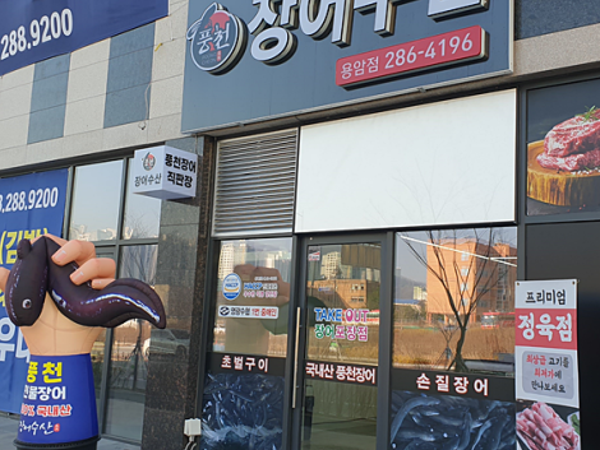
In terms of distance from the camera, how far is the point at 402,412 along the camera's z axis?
669 centimetres

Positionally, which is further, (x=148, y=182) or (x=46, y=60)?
(x=46, y=60)

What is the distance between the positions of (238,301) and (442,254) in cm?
269

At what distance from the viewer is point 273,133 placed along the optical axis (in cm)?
822

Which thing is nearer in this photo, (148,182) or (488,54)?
(488,54)

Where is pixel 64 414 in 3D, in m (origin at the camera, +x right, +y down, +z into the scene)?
(-2.38, 1.92, 7.19)

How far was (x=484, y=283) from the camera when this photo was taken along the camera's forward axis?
636 centimetres

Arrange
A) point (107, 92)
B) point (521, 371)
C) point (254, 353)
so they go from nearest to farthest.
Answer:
point (521, 371)
point (254, 353)
point (107, 92)

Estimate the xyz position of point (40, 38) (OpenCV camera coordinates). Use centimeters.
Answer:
(-410, -294, 1115)

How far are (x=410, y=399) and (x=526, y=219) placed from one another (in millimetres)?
2006

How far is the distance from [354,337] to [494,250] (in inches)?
69.0

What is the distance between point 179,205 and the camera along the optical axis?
871cm

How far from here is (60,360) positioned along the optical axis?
7.25 meters

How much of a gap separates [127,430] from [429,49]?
20.0 feet

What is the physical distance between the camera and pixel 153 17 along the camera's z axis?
941cm

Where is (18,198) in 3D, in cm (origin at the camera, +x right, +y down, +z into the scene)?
(-452, -43, 1139)

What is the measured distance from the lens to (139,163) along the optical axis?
8373 mm

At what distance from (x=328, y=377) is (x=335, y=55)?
3347mm

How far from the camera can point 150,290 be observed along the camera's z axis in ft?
23.6

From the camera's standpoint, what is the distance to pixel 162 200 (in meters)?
9.04

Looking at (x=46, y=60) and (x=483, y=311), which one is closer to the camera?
(x=483, y=311)

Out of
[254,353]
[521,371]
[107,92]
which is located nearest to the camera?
[521,371]

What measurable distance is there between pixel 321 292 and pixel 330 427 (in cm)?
139
